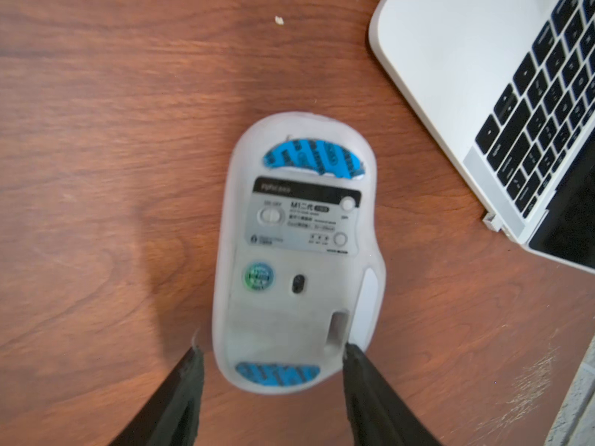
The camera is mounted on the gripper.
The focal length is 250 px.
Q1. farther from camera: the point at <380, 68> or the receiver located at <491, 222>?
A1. receiver located at <491, 222>

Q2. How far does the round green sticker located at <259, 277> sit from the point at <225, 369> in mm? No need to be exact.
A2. 41

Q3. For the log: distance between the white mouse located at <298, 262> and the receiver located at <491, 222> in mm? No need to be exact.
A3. 177

